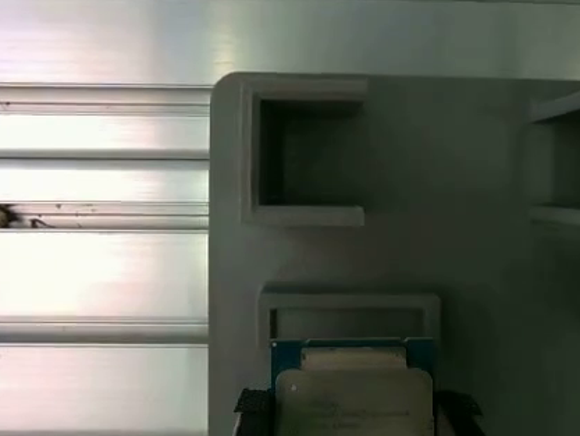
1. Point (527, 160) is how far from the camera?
~0.180 m.
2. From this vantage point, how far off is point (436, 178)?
~0.182 m.
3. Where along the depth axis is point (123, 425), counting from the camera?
~0.198 m.
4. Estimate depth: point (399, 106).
~0.180 m.
